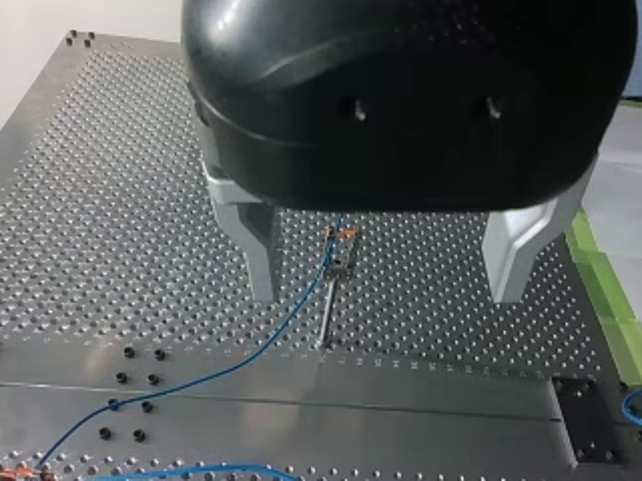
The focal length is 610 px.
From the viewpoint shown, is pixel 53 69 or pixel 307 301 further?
pixel 53 69

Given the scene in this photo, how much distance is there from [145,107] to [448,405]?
638mm

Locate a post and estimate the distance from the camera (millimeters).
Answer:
(330, 305), 616 millimeters

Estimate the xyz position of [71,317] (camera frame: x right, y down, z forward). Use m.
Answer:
(-0.262, 0.081, 0.649)

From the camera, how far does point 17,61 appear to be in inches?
64.56

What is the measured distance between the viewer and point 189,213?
2.580ft

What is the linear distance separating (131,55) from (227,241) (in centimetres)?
48.2

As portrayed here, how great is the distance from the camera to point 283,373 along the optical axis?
625mm

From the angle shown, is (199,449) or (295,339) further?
(295,339)

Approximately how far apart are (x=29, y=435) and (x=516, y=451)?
17.89 inches

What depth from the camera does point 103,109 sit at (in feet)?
3.06

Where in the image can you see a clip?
(340, 245)

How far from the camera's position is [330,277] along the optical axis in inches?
22.64

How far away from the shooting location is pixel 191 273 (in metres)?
0.71

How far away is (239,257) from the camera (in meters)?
0.74

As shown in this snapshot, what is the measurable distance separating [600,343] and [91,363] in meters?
0.56

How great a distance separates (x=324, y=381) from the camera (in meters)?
0.62

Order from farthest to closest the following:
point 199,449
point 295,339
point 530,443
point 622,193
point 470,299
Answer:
point 622,193 > point 470,299 > point 295,339 > point 530,443 > point 199,449

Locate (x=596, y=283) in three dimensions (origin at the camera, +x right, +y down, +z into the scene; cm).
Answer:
(35.5, 5.6, 77.5)
